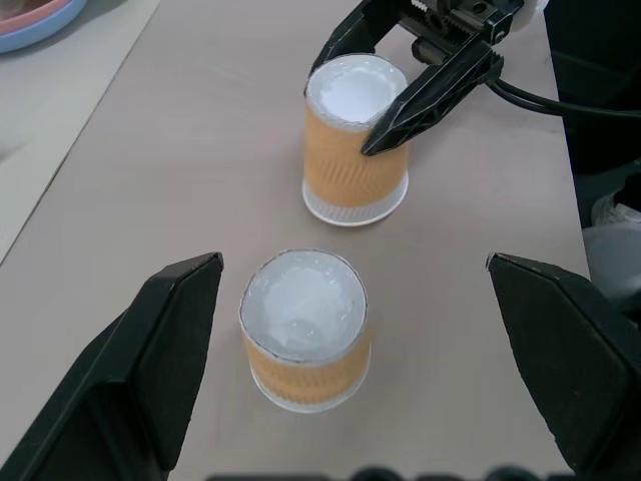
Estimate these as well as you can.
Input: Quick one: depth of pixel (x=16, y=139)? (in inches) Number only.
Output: 12.8
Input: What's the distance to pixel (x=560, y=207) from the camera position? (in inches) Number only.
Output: 11.0
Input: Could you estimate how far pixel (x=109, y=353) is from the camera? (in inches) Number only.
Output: 2.4
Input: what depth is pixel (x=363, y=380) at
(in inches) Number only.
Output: 8.8
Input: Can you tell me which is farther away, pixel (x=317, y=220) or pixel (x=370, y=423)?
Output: pixel (x=317, y=220)
